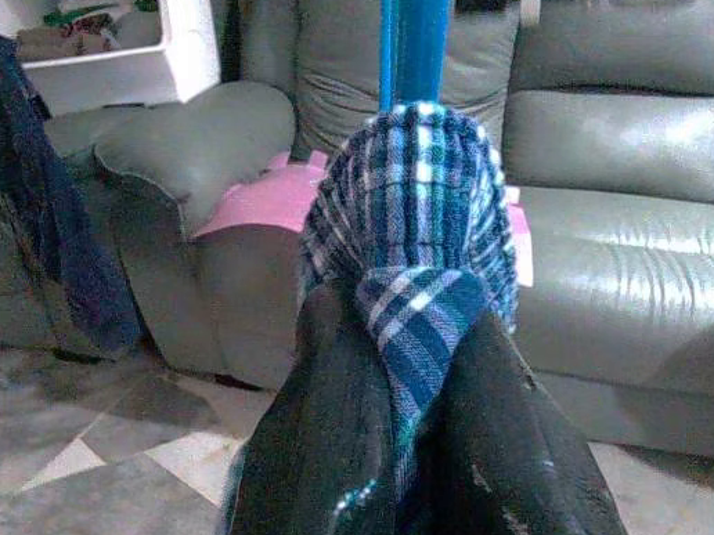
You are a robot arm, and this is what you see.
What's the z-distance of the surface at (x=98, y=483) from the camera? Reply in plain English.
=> It's about 39.1 inches away.
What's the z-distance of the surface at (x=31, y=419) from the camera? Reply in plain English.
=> It's about 43.4 inches away.
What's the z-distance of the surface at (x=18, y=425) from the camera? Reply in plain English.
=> It's about 43.0 inches away.
